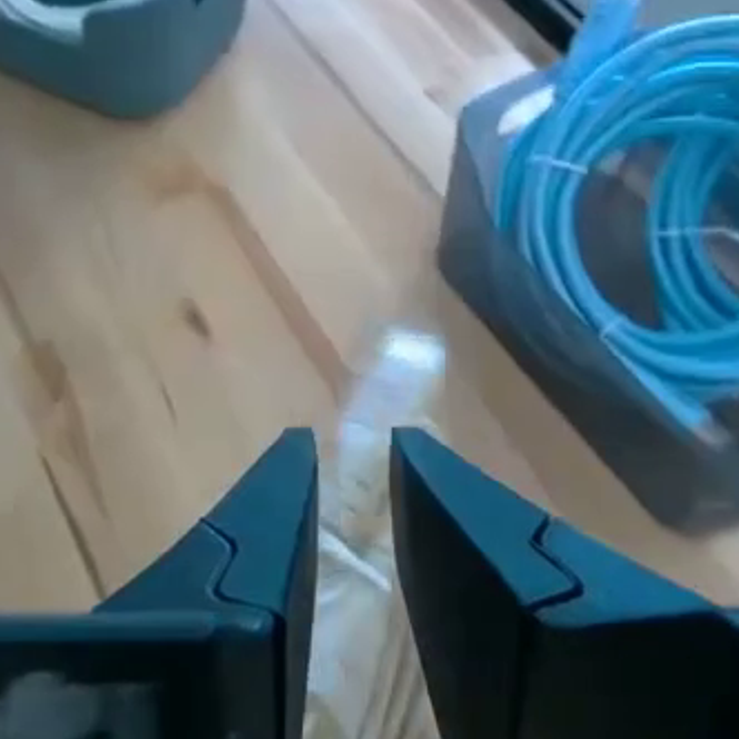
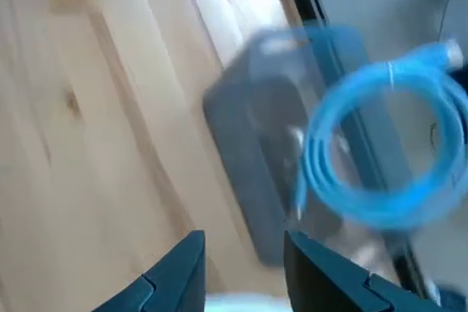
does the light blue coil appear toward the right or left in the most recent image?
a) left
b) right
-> b
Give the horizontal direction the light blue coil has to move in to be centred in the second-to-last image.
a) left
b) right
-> a
